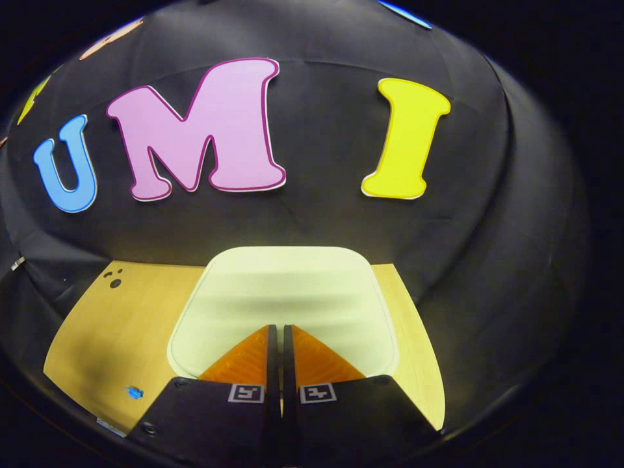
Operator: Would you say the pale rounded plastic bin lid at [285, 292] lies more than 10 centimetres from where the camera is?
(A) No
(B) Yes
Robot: B
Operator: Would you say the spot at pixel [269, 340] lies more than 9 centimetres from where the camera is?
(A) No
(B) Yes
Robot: B
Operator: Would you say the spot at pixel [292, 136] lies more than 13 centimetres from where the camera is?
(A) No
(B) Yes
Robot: B
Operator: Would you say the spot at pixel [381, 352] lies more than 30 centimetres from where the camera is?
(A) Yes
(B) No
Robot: B
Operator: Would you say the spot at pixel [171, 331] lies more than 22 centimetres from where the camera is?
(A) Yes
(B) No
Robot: A
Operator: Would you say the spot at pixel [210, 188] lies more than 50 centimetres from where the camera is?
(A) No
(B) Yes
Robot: A
